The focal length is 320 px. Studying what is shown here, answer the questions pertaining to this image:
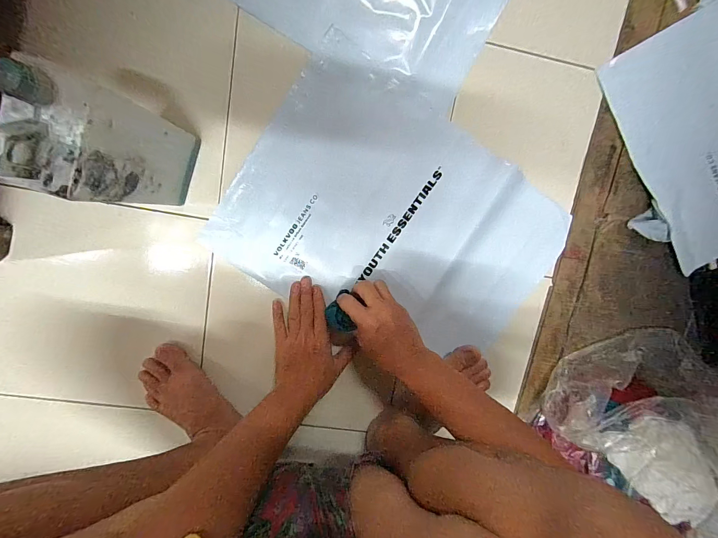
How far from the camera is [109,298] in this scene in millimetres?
607

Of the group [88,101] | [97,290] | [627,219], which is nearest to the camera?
[88,101]

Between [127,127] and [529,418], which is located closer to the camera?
[127,127]

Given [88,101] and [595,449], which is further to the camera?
[595,449]

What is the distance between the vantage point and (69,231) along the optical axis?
51.0 centimetres

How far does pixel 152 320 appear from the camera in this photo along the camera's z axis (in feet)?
2.226

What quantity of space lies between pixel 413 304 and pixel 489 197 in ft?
0.639

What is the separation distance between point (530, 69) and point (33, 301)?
839mm

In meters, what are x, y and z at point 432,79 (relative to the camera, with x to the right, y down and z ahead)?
(0.102, -0.264, 0.438)

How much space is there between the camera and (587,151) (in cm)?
47.3

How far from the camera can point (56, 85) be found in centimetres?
22.9

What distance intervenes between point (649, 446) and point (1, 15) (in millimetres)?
981

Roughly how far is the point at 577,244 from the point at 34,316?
0.875 meters

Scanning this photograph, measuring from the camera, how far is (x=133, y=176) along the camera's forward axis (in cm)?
31.9

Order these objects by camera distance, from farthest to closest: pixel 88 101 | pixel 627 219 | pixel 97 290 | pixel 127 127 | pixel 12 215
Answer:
pixel 97 290 → pixel 627 219 → pixel 12 215 → pixel 127 127 → pixel 88 101

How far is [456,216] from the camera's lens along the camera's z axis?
465 mm

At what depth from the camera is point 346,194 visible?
45.7 centimetres

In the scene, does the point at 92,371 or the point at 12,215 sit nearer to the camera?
the point at 12,215

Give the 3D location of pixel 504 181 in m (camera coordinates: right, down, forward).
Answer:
(0.213, -0.128, 0.462)

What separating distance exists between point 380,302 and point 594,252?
1.182ft

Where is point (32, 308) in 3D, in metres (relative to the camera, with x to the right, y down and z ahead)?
(-0.524, 0.063, 0.506)

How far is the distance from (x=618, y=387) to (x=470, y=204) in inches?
13.92

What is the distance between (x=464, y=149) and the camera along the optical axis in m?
0.454
